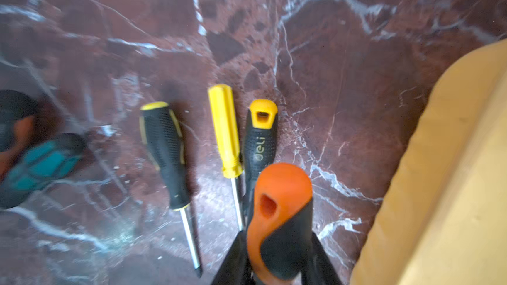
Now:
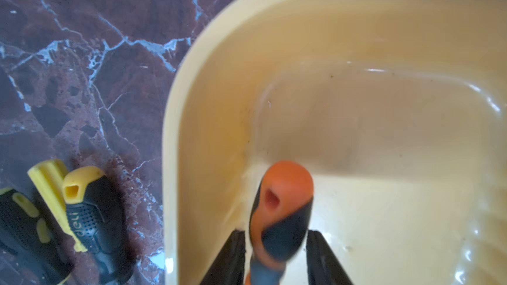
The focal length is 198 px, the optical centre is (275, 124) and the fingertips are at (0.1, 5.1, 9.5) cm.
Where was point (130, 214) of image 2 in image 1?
[276, 153]
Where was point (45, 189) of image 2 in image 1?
[219, 111]
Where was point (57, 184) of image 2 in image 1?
[230, 108]
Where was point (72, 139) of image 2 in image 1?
[240, 71]
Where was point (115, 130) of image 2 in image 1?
[289, 72]
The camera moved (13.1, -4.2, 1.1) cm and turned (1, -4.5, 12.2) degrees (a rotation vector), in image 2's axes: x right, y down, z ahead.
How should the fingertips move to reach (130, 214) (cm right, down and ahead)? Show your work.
Same point in image 1: (276, 153)
Lens distortion: small
With the camera's turn undone = (276, 153) rotated by (-1, 4.5, -12.2) degrees = (298, 154)
Disparity in x = 298 − 130 = 168 px
Pixels from centre = 298 − 275 = 23 px
Depth = (focal length × move right − pixels from centre × move ahead) / disparity = (198 × 13.1 − 23 × 1.1) / 168 = (2593.8 − 25.3) / 168 = 2568.5 / 168 = 15.3 cm
Right of the camera ≈ -11.2 cm
Down from the camera ≈ 6.4 cm
From the fingertips = (right, down, depth) − fingertips = (-11.2, 6.4, 15.3) − (0.1, 5.1, 9.5) = (-11.3, 1.3, 5.8) cm
Would the fingertips close on that exact spot? no
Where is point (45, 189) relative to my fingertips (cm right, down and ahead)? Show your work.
Same point in image 1: (219, 111)
Lens distortion: small
With the camera's turn undone = (219, 111) rotated by (-1, 4.5, -12.2) degrees = (234, 125)
Disparity in x = 234 − 45 = 189 px
Pixels from centre = 234 − 275 = -41 px
Depth = (focal length × move right − pixels from centre × move ahead) / disparity = (198 × 13.1 − (-41) × 1.1) / 189 = (2593.8 − (-45.1)) / 189 = 2638.9 / 189 = 14.0 cm
Right of the camera ≈ -16.4 cm
Down from the camera ≈ 4.3 cm
From the fingertips = (right, down, depth) − fingertips = (-16.4, 4.3, 14.0) − (0.1, 5.1, 9.5) = (-16.5, -0.8, 4.5) cm
Would the fingertips close on that exact spot? no
